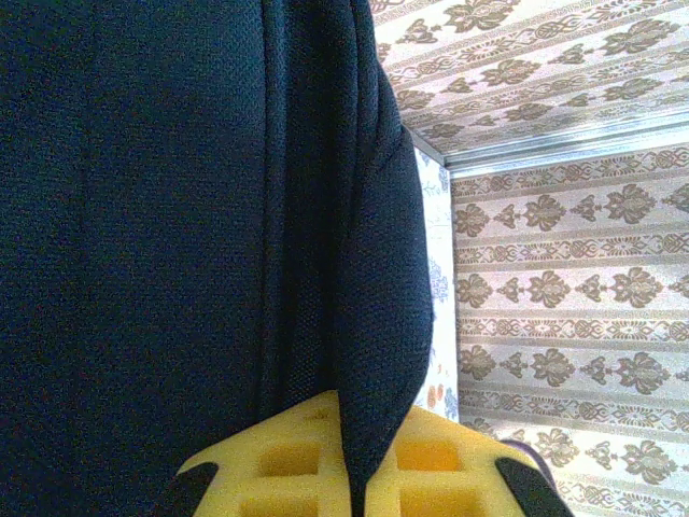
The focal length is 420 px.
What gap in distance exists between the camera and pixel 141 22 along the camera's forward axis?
99mm

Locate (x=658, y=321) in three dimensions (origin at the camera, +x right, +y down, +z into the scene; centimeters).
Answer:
(50.6, 10.2, 67.6)

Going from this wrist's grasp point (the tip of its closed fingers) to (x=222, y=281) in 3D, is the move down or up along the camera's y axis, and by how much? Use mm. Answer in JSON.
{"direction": "up", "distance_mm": 29}

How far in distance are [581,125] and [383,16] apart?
0.462 metres

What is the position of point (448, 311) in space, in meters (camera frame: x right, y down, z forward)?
(0.180, 0.095, 0.756)

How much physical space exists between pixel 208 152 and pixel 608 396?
81.4 centimetres

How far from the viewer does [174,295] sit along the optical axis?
9.5 centimetres

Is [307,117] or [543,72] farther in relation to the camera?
[543,72]

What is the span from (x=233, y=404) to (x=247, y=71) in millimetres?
78

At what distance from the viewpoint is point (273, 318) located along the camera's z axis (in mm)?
96

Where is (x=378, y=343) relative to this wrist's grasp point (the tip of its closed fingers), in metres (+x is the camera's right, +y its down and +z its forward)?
(0.003, -0.020, -0.024)

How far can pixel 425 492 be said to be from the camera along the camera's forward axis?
0.059 meters

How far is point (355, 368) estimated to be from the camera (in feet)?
0.227

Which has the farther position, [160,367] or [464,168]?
[464,168]

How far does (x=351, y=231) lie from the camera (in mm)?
82

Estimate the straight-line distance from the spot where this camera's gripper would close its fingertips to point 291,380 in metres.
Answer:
0.016

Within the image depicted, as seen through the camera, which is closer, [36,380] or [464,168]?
[36,380]

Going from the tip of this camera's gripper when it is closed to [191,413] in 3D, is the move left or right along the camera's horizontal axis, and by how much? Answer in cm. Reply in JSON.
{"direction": "left", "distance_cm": 3.7}

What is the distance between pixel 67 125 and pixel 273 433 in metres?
0.082

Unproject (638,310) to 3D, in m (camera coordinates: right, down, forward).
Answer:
(0.484, 0.086, 0.691)

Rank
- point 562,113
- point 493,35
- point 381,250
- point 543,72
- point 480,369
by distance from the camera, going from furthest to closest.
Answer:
point 480,369
point 562,113
point 543,72
point 493,35
point 381,250

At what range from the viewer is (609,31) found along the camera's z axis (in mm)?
447

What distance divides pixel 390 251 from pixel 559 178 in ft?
2.626

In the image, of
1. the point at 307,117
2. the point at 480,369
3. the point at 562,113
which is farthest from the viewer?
the point at 480,369

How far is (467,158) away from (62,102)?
81.2 cm

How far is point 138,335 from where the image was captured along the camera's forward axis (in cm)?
9.2

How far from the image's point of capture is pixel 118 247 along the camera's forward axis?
0.093 m
